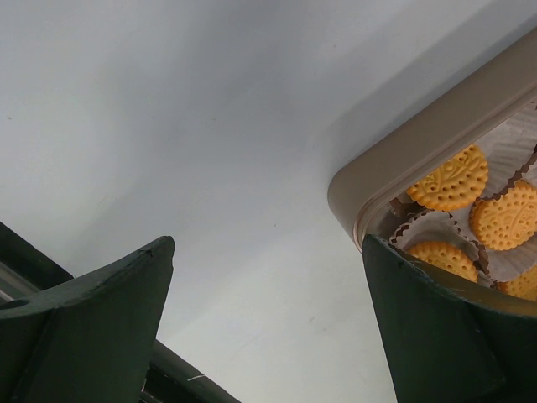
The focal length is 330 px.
Prompt: Range to the box seen at (419, 138)?
1. 10 cm
2. 18 cm
Response: 2. 18 cm

Prompt: My fingers vs the box seen at (419, 138): how far apart, left to right?
1. 8 cm left
2. 8 cm right
Response: 2. 8 cm right

